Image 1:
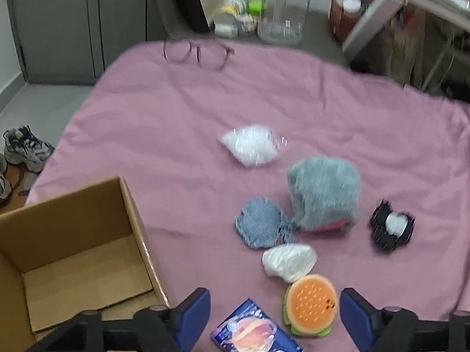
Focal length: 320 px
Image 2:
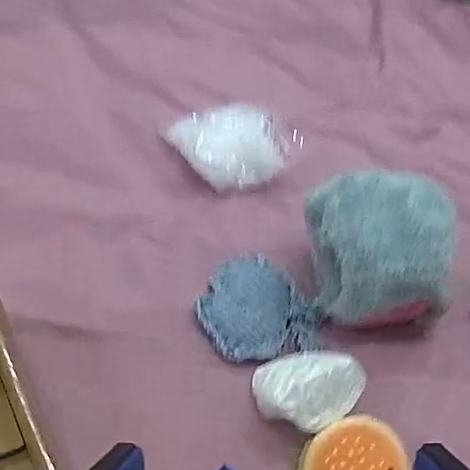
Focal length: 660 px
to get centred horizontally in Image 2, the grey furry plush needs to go left.
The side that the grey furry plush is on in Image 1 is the right.
